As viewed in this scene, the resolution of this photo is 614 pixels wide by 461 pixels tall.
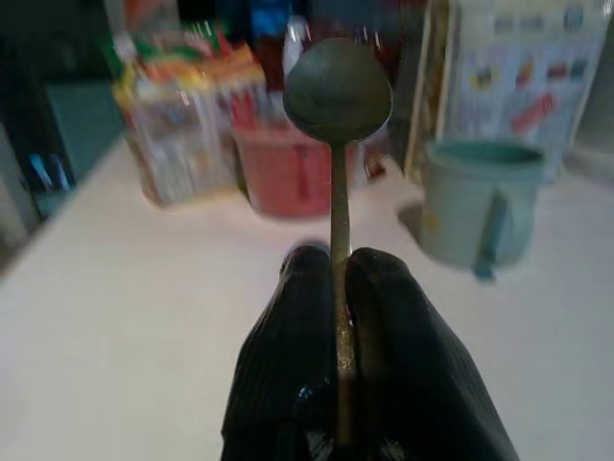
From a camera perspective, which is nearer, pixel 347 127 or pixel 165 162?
pixel 347 127

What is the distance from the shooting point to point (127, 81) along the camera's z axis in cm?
36.7

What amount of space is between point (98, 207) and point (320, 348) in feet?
1.43

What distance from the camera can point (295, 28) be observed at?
1.348 ft

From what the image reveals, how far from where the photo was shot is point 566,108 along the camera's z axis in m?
0.38

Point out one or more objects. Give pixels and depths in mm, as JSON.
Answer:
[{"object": "spoon", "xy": [337, 95], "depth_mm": 144}]

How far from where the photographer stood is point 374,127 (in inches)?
5.71

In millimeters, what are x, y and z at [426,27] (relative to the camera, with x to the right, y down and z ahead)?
(112, -199, 376)

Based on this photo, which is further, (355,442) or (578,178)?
(578,178)

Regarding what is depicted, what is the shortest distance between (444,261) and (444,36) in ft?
0.69

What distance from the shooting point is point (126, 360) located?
0.23 m

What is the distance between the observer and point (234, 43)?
0.45m

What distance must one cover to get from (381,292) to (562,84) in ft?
1.31

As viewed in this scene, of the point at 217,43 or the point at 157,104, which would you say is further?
the point at 217,43

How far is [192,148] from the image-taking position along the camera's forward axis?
399 mm

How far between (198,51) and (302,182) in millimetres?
210

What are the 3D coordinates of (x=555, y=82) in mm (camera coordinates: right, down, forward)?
(231, -141, 364)

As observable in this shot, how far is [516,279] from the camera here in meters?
0.28
